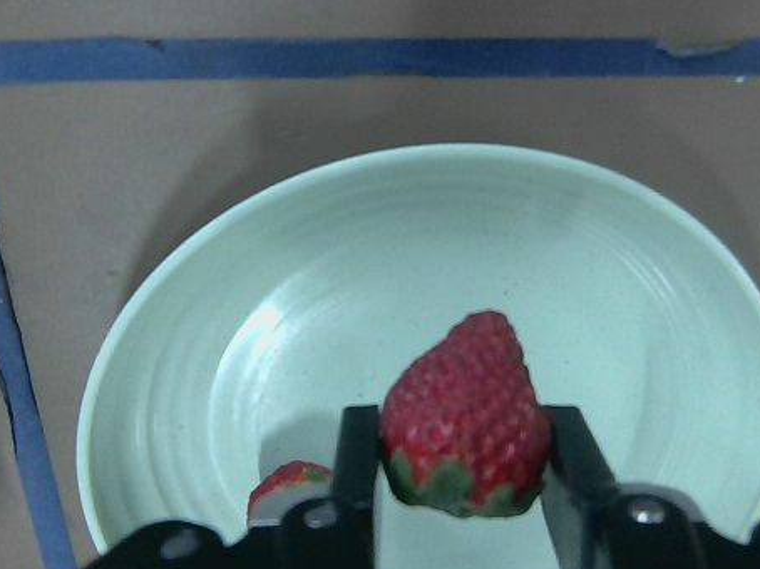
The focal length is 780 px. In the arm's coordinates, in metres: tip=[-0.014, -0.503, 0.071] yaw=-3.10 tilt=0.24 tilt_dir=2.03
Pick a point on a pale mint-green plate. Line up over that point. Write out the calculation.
Pale mint-green plate: pixel (285, 317)
Where the gripper would land: (464, 450)
Gap right in the picture ≈ -0.040 m
Gap up in the picture ≈ 0.001 m
Picture right, in the arm's axes = (cos(yaw), sin(yaw)) = (cos(-3.10), sin(-3.10)) = (-0.999, -0.042)
Picture up, in the arm's axes = (-sin(yaw), cos(yaw)) = (0.042, -0.999)
Move = gap right · picture right + gap up · picture up = -0.040 · (-0.999, -0.042) + 0.001 · (0.042, -0.999) = (0.040, 0.001) m
Target = tip + move = (-0.014, -0.503) + (0.040, 0.001) = (0.026, -0.502) m
Distance to move = √(0.040² + 0.001²) = 0.040 m
Lined up already (within 0.02 m)? 0.040 ≥ 0.02, so no
